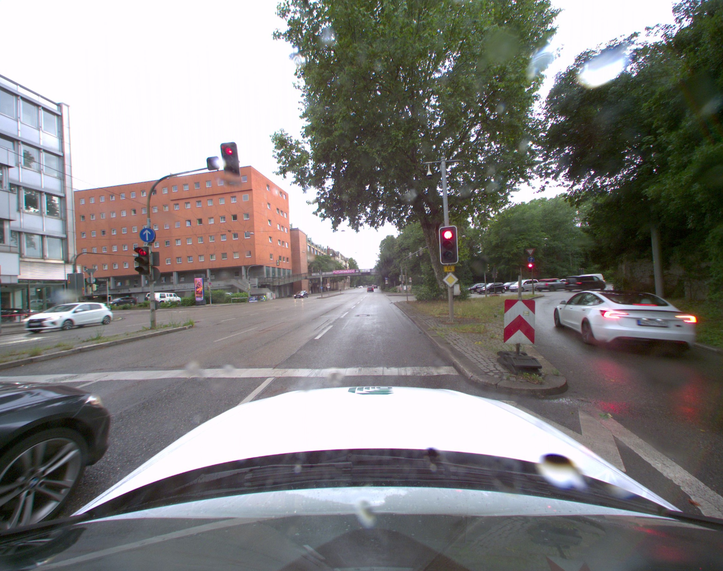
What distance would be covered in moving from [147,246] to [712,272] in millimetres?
80216

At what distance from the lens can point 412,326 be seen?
32.8ft

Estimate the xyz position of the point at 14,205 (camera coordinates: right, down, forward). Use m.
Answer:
(-23.08, -5.09, 17.71)

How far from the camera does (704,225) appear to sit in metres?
7.18

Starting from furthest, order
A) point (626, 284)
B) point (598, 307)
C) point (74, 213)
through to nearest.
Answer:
point (74, 213) → point (626, 284) → point (598, 307)

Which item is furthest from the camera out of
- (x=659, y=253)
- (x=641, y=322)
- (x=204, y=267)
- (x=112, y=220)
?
(x=112, y=220)

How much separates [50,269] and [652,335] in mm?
35644

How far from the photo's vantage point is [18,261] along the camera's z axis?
1773 cm

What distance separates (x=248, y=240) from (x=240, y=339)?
5334 centimetres

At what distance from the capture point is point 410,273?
61.5m

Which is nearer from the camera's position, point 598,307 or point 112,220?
point 598,307

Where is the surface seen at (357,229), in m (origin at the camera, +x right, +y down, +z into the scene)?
(-0.90, -5.08, 25.78)

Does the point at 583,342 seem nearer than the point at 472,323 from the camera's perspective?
Yes

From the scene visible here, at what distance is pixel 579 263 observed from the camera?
62.4 meters

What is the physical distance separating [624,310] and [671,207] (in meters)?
4.04

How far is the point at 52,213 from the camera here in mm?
23578

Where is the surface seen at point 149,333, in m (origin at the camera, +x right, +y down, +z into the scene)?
(-7.99, 1.80, 9.98)

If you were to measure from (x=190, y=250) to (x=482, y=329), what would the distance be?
6611 centimetres

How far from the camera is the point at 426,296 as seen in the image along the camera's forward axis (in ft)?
68.5

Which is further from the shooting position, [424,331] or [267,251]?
[267,251]

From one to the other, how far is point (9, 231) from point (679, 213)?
3394cm

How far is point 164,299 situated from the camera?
44177 millimetres

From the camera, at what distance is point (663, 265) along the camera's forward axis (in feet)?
50.0
